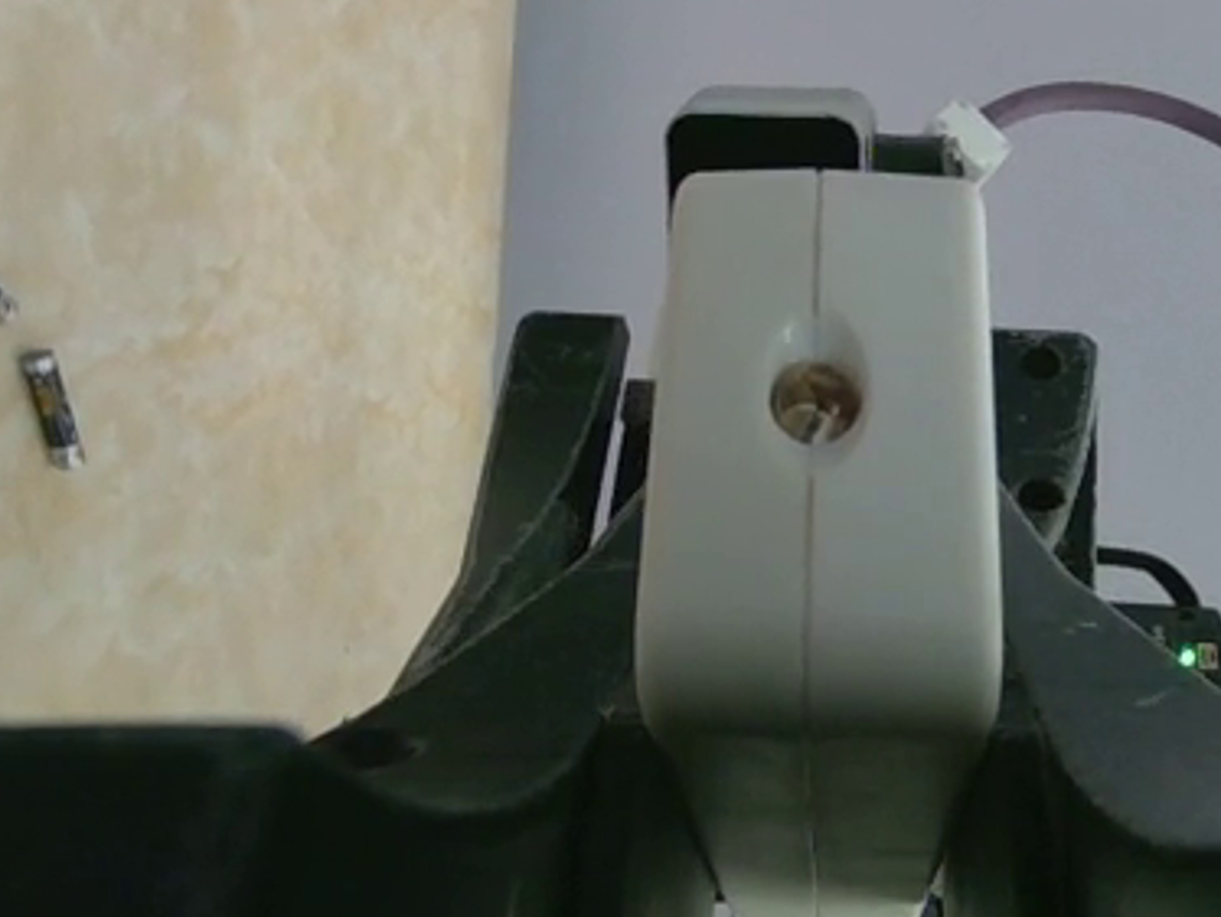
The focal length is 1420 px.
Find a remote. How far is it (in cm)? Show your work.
Pixel: (821, 566)
Opposite edges: (641, 562), (1000, 562)
Size in pixels = 1000 - 641 = 359 px
True size ≈ 2.1 cm
Depth = focal length * true size / size in pixels = 1420 * 2.1 / 359 = 8.3 cm
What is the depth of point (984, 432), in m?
0.086
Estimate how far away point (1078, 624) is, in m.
0.096
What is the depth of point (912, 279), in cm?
8.9
